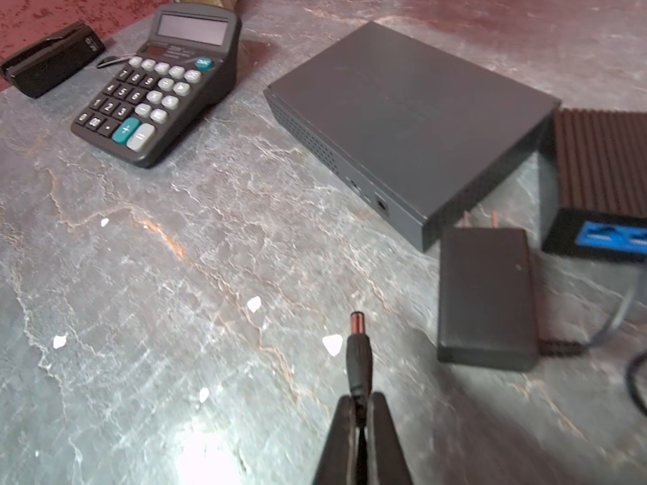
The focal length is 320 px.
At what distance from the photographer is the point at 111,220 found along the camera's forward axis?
24.6 cm

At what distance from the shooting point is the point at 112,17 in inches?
19.30

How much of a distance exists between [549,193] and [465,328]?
0.256 ft

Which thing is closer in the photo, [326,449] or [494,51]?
[326,449]

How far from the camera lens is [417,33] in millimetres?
267

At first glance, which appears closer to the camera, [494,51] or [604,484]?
[604,484]

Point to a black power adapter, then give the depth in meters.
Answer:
(486, 294), 0.116 meters

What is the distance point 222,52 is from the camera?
10.86 inches

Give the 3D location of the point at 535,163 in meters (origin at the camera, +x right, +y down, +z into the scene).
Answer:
(0.120, -0.042, 0.170)

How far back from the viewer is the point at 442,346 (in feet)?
0.375

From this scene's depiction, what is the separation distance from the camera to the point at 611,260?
0.133m

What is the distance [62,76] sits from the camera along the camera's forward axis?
1.315ft

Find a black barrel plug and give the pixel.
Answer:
(357, 349)

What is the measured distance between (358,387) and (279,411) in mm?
65

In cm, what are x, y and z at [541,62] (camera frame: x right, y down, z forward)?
(15.4, -11.9, 20.9)

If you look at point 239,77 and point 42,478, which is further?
point 239,77

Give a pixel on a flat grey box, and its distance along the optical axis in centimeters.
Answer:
(403, 106), 18.6 centimeters

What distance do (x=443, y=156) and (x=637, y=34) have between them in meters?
0.185

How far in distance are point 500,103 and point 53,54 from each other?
18.58 inches

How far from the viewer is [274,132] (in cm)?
24.8
